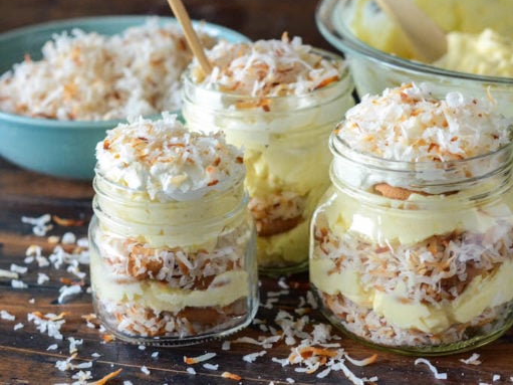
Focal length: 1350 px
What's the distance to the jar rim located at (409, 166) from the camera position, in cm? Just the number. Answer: 61.0
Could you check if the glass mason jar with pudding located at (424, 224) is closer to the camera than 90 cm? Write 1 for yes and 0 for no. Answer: 1
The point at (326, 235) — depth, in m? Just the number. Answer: 0.654
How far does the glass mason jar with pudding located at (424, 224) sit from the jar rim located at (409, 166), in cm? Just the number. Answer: 2.9
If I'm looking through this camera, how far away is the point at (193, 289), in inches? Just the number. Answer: 25.2
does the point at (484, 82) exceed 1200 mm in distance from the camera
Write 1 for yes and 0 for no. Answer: 0
